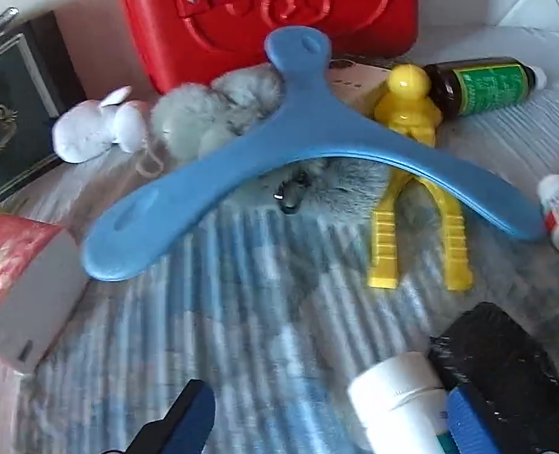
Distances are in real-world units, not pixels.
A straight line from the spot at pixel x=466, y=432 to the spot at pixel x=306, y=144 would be 15.3 cm long.
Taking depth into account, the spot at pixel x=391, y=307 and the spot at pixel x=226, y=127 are 13.6 cm apart.
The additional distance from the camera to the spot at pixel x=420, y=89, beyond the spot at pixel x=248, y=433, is 11.4 cm.
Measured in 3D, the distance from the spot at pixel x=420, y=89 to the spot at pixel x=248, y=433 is 25.4 cm.
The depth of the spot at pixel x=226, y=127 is 21.1 cm.
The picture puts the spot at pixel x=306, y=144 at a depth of 19.1 cm.
